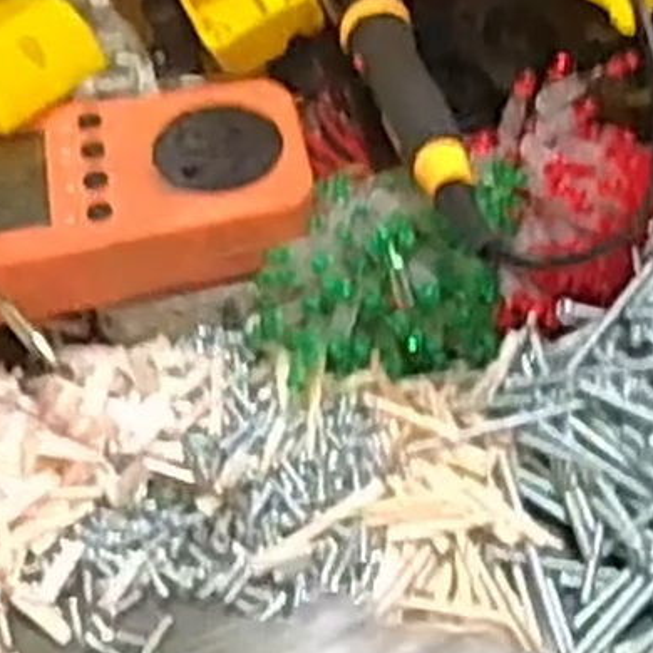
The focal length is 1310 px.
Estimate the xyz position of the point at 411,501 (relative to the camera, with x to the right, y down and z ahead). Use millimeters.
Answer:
(26, 53, 403)

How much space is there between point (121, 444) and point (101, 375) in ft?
0.08

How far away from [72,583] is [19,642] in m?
0.02

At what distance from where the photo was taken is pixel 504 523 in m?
0.39

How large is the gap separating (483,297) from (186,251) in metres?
0.10

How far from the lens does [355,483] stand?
0.41 meters

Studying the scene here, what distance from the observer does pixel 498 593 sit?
0.39 m

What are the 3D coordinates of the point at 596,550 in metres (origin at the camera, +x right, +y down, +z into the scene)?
(0.080, 0.066, 0.395)

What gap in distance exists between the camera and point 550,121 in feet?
1.40

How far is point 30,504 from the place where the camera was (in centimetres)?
39.9

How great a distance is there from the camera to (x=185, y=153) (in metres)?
0.42

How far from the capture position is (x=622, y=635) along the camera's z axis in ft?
1.27

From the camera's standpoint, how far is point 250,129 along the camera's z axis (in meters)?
0.43

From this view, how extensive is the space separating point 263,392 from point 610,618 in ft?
0.41

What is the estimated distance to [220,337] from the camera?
1.435 ft

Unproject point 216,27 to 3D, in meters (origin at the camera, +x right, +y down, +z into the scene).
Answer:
(-0.039, -0.107, 0.462)

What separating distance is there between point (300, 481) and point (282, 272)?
6.5 cm

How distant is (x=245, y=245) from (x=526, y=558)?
5.05 inches
